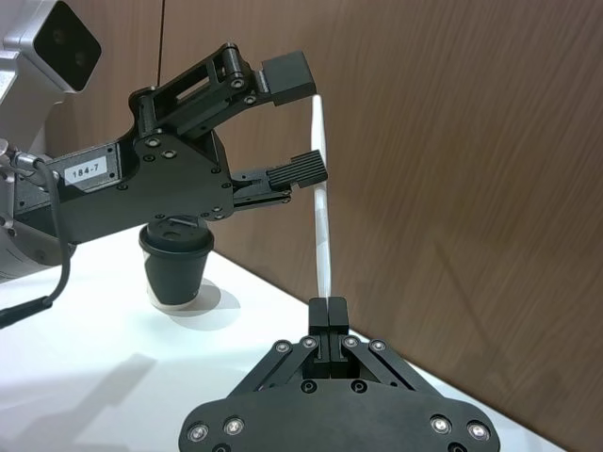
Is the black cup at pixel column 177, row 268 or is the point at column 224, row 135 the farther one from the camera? the point at column 224, row 135
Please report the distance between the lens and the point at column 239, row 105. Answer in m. about 0.152 m
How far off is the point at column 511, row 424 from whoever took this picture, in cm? about 42.7 cm
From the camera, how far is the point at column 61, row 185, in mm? about 171 mm
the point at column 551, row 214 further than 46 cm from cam no
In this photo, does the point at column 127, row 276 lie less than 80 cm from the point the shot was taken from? yes
